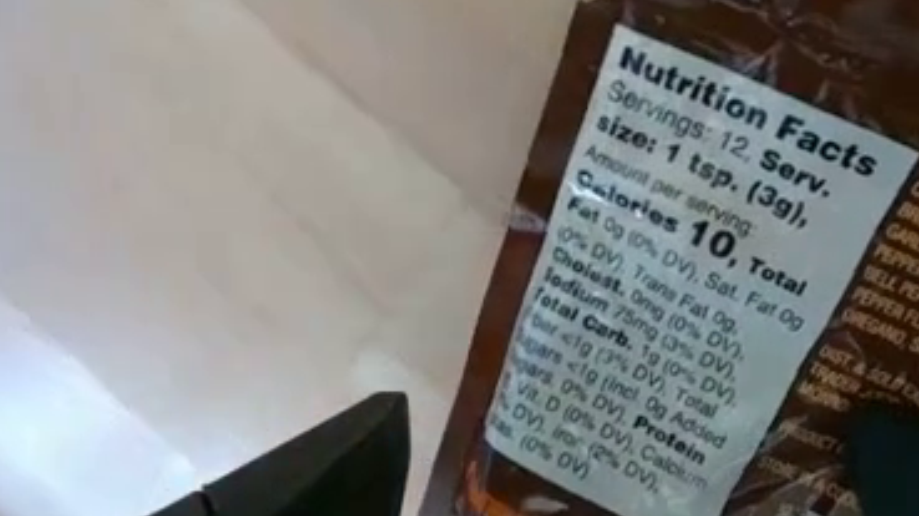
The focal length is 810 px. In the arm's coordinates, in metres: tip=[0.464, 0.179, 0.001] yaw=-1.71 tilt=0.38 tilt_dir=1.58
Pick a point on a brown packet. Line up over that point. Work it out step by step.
Brown packet: pixel (750, 332)
Going straight down, the gripper lands at: (629, 430)
Gap right in the picture ~ 0.015 m
Gap up in the picture ~ 0.017 m
Picture right, in the arm's axes = (cos(yaw), sin(yaw)) = (cos(-1.71), sin(-1.71)) = (-0.139, -0.990)
Picture up, in the arm's axes = (-sin(yaw), cos(yaw)) = (0.990, -0.139)
Move = gap right * picture right + gap up * picture up = 0.015 * (-0.139, -0.990) + 0.017 * (0.990, -0.139) = (0.015, -0.017) m
Goal = tip + move = (0.464, 0.179) + (0.015, -0.017) = (0.479, 0.162) m
Length of the move = sqrt(0.015**2 + (-0.017)**2) = 0.023 m
Lined up before the move (within 0.02 m)? 0.023 >= 0.02, so no
